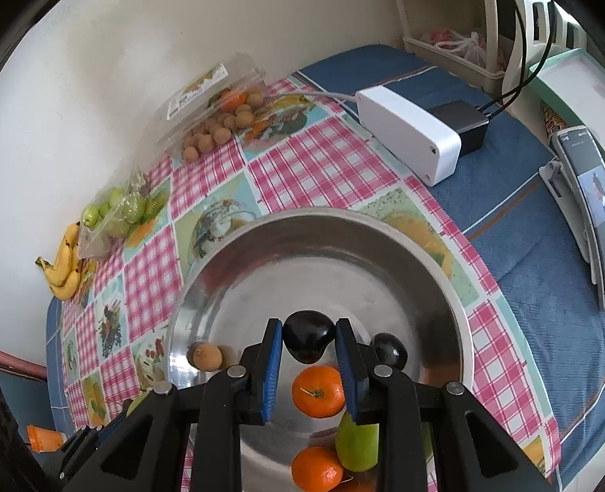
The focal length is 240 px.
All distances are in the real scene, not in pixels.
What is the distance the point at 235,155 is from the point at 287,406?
28.8 cm

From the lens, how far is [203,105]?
0.830 ft

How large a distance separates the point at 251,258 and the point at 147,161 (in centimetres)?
37.1

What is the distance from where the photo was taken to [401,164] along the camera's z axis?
0.211 metres

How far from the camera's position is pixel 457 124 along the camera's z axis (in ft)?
0.543

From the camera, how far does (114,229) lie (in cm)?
31.0

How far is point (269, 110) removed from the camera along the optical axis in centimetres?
32.6

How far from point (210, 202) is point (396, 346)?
0.827ft

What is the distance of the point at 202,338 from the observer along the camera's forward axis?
199 mm

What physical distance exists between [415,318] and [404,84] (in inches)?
11.97

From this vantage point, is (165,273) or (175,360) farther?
(165,273)

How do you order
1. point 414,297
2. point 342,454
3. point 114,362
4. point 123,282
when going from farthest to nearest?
point 123,282
point 114,362
point 414,297
point 342,454

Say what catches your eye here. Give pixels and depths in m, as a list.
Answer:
- dark plum [307, 336]: 0.113 m

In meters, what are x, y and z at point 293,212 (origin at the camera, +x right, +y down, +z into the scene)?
(-0.007, -0.026, 0.185)

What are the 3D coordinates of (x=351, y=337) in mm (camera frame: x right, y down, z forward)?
(21, 40, 99)

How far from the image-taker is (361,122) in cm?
24.0

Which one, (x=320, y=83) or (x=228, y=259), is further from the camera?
(x=320, y=83)

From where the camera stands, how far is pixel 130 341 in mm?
245
